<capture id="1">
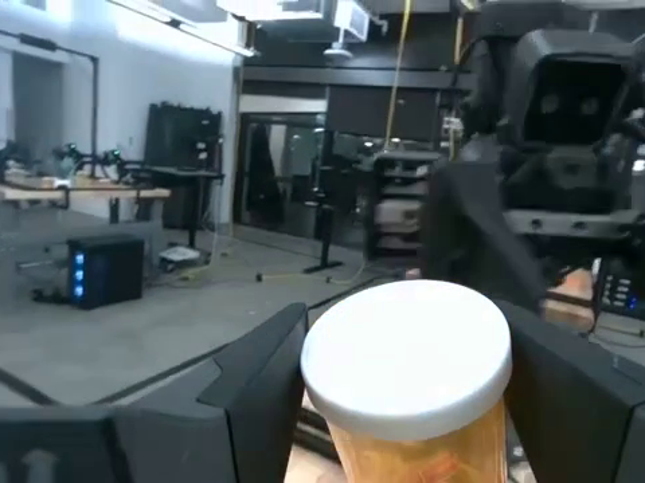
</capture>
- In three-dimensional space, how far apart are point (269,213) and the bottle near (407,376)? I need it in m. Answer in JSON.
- {"result_m": 5.93}
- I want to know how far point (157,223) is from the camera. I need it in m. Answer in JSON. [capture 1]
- {"result_m": 4.10}
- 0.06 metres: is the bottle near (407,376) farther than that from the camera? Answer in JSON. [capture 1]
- {"result": true}
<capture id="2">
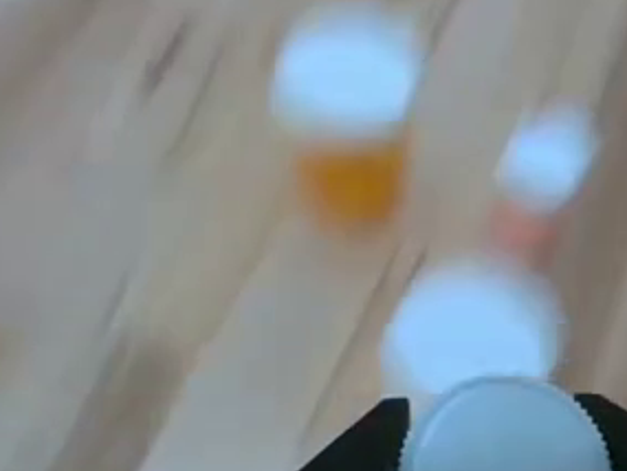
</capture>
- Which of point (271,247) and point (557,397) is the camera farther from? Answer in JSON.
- {"result": "point (271,247)"}
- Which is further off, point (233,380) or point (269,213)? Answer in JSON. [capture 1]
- {"result": "point (269,213)"}
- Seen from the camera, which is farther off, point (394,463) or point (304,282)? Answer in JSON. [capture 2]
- {"result": "point (304,282)"}
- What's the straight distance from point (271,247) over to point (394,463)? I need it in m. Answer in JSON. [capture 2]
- {"result_m": 0.21}
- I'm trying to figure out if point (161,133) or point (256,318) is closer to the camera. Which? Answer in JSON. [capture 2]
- {"result": "point (256,318)"}
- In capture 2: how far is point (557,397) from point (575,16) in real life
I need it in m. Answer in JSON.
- {"result_m": 0.29}
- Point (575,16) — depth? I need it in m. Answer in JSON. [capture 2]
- {"result_m": 0.33}
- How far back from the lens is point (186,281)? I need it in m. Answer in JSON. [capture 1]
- {"result_m": 4.35}
